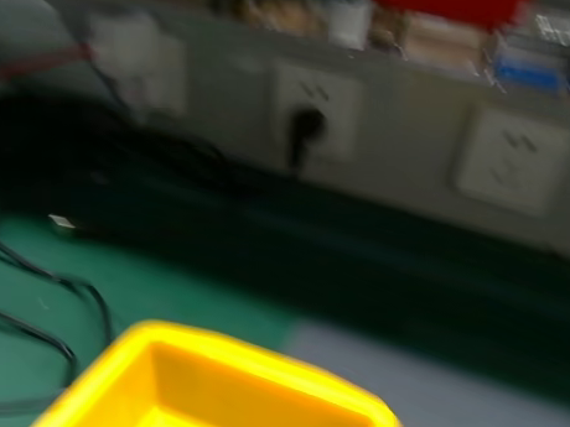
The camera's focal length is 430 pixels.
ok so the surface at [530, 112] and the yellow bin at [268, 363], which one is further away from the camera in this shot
My answer is the surface at [530, 112].
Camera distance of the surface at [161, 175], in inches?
Maybe 21.9 inches.
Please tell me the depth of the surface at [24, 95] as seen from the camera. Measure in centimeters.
Around 57.7 centimeters.
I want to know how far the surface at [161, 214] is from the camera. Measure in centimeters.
It's roughly 47.0 centimeters from the lens.
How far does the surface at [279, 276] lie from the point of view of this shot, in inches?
The surface at [279, 276] sits about 15.0 inches away.
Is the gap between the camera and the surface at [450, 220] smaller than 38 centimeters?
No.
